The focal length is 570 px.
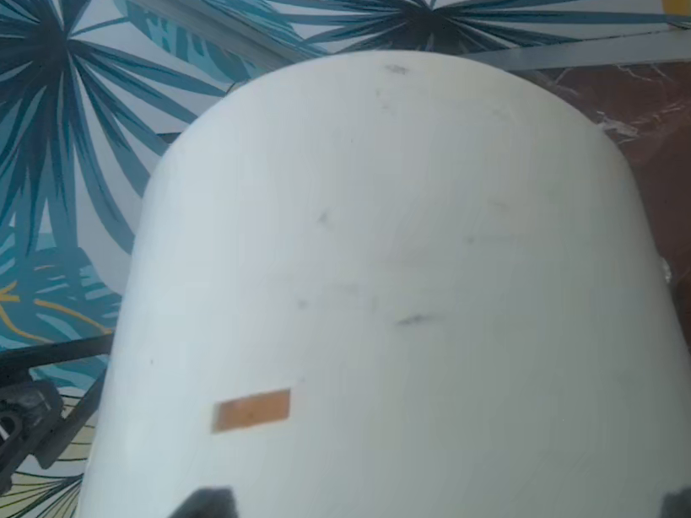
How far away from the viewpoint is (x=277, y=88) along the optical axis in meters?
0.202

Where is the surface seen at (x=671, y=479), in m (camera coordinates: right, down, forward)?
(0.085, 0.054, 0.142)

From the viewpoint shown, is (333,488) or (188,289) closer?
(333,488)

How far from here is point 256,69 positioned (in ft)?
2.452

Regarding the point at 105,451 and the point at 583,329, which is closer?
the point at 583,329

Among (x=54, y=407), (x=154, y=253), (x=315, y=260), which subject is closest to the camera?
(x=315, y=260)

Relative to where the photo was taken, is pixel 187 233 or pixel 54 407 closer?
pixel 187 233

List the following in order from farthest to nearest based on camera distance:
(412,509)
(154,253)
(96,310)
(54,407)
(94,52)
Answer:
(96,310) → (94,52) → (54,407) → (154,253) → (412,509)

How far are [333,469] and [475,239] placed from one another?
67 millimetres

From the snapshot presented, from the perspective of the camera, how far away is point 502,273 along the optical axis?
156 millimetres

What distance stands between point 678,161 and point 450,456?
0.259m

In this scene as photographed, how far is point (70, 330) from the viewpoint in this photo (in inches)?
27.75

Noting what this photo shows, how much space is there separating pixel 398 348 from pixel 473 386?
0.069 ft

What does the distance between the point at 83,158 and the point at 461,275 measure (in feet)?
2.018

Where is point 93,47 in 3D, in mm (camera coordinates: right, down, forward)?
(-269, -219, 657)

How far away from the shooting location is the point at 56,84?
2.127 ft

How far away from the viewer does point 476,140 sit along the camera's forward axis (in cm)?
17.4

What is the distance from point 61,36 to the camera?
25.25 inches

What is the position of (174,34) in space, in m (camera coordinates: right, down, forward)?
(-0.197, -0.251, 0.694)

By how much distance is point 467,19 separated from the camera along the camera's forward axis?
45.1 cm

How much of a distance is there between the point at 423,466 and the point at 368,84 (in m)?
0.111

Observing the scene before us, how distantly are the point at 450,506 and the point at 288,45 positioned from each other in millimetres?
661

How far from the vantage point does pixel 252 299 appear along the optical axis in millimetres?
172
